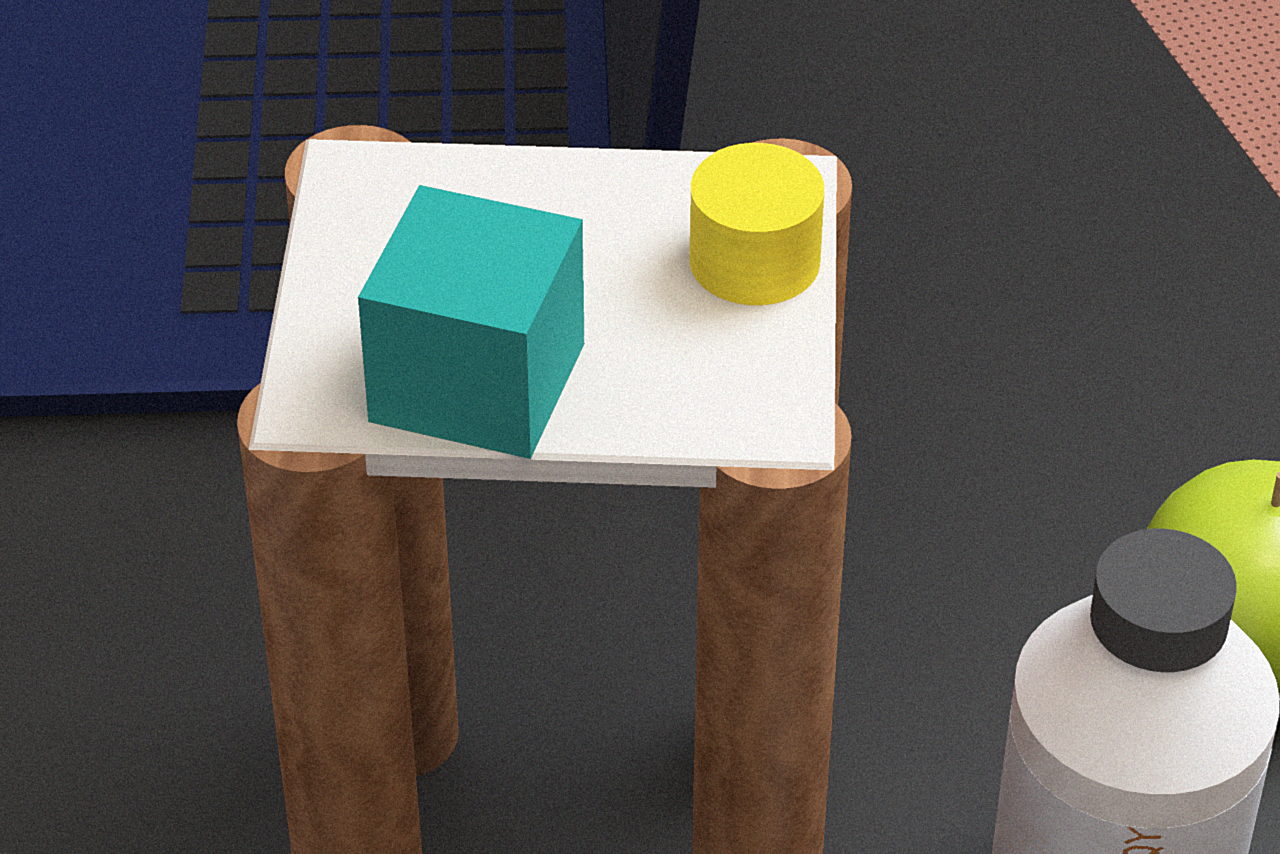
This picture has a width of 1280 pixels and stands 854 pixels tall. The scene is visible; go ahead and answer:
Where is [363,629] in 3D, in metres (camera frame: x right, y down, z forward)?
(-0.056, 0.041, 0.653)

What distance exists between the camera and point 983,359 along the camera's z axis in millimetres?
908

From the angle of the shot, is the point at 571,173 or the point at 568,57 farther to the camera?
the point at 568,57

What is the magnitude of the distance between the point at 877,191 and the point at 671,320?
0.32m

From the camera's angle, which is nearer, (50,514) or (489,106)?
(50,514)

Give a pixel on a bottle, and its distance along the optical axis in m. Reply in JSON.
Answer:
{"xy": [1140, 713], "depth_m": 0.691}

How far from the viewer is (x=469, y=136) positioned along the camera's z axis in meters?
0.96

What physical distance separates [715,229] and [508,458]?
0.06m

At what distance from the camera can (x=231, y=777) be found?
0.80m

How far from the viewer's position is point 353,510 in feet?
2.06

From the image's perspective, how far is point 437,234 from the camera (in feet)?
2.01

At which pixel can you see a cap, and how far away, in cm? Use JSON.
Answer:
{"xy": [756, 223], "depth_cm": 63.5}

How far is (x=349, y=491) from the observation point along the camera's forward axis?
2.046ft

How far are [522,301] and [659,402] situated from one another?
0.04 metres

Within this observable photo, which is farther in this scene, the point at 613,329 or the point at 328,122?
the point at 328,122

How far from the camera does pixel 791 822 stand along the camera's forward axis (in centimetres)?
69.0

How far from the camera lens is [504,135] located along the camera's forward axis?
3.138 feet

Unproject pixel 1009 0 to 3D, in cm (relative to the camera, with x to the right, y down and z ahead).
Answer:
(11.8, -13.6, 102.3)

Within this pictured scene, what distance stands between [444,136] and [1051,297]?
18.7cm
